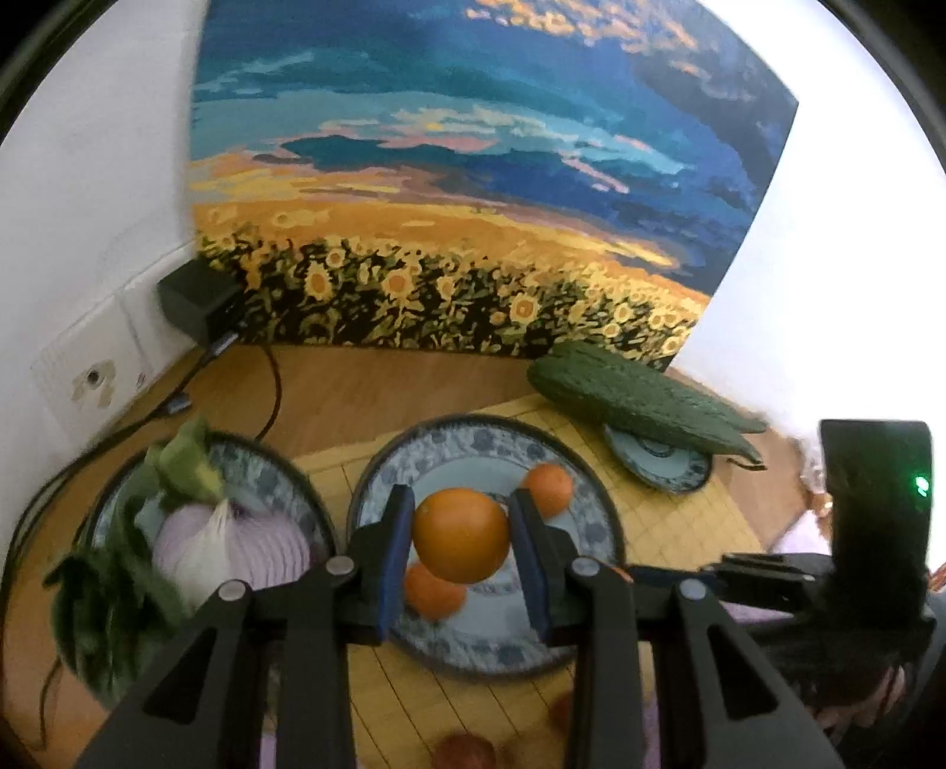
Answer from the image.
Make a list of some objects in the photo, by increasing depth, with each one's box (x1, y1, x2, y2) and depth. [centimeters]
purple onion: [153, 502, 310, 605], 13.6 cm
blue patterned plate: [348, 415, 624, 677], 17.2 cm
black power adapter: [157, 259, 244, 347], 19.3 cm
green cucumber: [527, 343, 762, 464], 26.0 cm
green cucumber: [549, 341, 767, 434], 28.8 cm
blue patterned plate: [604, 425, 712, 495], 28.9 cm

